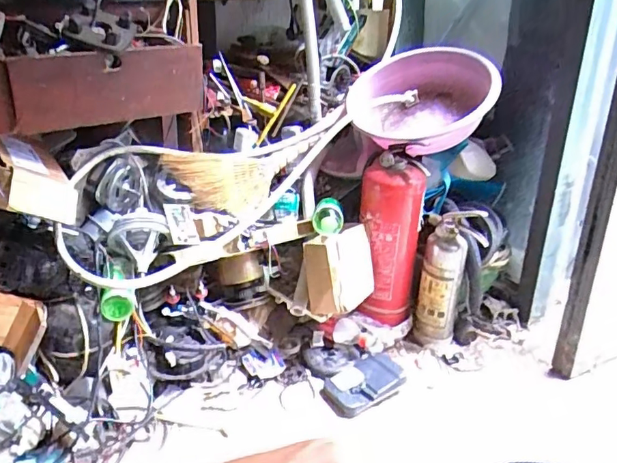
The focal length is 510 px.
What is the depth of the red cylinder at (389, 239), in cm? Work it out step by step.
Edges: (397, 155), (376, 320)
Real size ≈ 40.2 cm
Size in pixels = √((397 - 376)² + (320 - 155)²) = 166 px
Depth = focal length × real size / size in pixels = 510 × 40.2 / 166 = 123.5 cm
